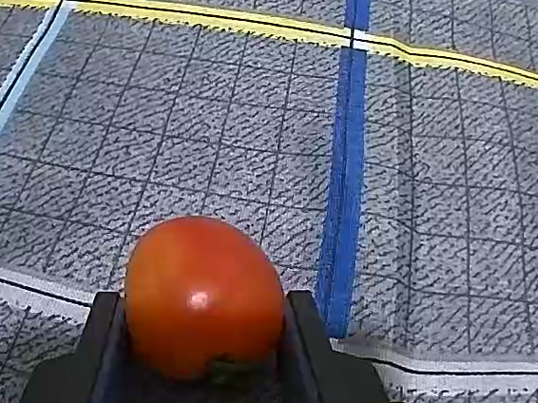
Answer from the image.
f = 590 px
Does dragging the blue-grey plaid cloth at <394, 106> leftward take it away from the middle of the image?
no
Placing a thin print of this photo face down on a lightbox and looking down through the paper, which side would the blue-grey plaid cloth at <394, 106> appear on: left or right?
left
